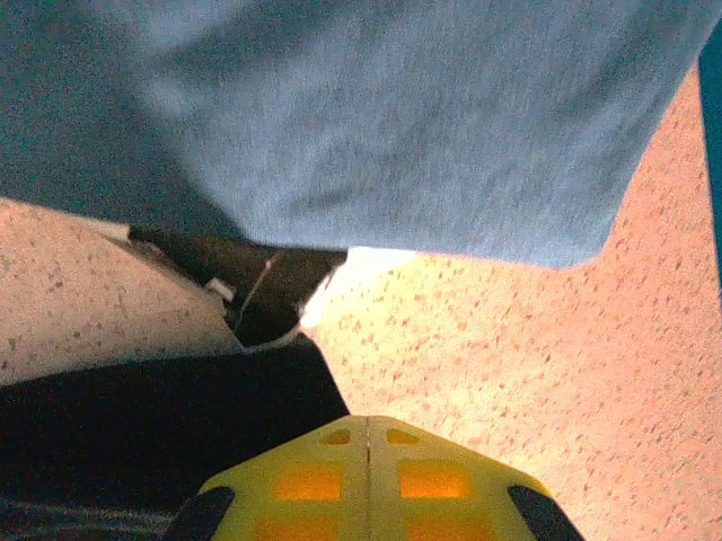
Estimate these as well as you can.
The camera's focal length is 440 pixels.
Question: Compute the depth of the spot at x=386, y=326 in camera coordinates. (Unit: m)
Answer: 0.200 m

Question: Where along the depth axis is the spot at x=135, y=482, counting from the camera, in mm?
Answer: 136 mm

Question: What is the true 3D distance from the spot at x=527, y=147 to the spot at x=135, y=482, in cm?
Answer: 14.6 cm

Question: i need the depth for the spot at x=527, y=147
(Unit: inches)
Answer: 3.8 in

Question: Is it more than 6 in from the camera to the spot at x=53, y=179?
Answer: No

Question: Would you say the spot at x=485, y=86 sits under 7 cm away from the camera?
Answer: No

